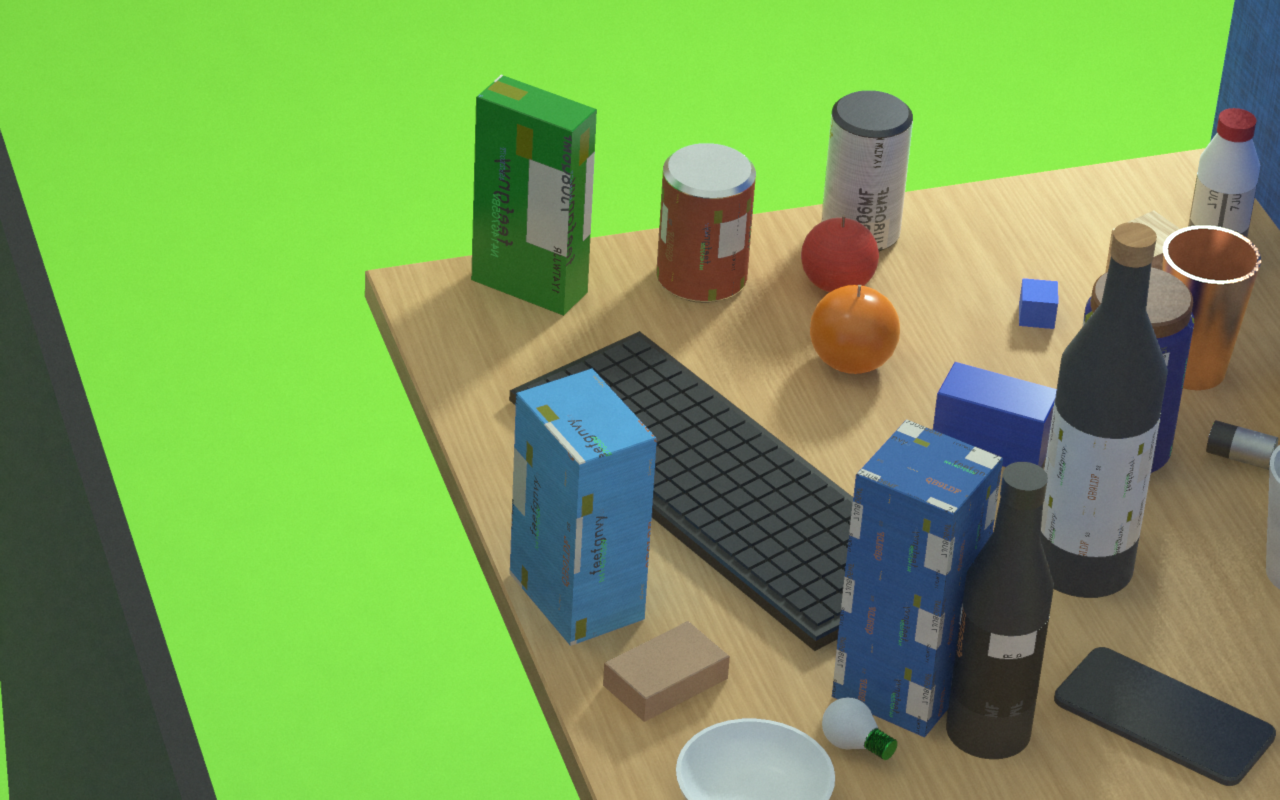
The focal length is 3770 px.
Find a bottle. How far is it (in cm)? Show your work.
Location: (1003, 625)
Edge pixels: (962, 603), (1048, 616)
Span in pixels = sqrt((1048 - 962)**2 + (616 - 603)**2) = 87 px
Real span ~ 5.9 cm
Depth = focal length * real span / span in pixels = 3770 * 5.9 / 87 = 255.7 cm
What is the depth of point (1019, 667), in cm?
257.5
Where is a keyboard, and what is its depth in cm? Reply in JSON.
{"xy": [732, 488], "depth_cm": 281.9}
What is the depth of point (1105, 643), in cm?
272.8
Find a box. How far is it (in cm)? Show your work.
Location: (666, 671)
Edge pixels: (615, 696), (716, 646)
Span in pixels = sqrt((716 - 615)**2 + (696 - 646)**2) = 113 px
Real span ~ 8.2 cm
Depth = focal length * real span / span in pixels = 3770 * 8.2 / 113 = 273.6 cm
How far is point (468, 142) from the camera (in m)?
4.67
